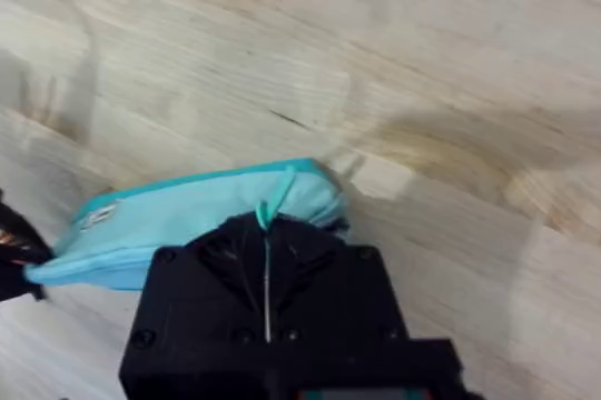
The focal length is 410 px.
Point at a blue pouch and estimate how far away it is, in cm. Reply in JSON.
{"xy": [136, 220], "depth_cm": 27.5}
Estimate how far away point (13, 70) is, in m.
0.37
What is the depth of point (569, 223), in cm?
25.8
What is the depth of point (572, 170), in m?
0.26
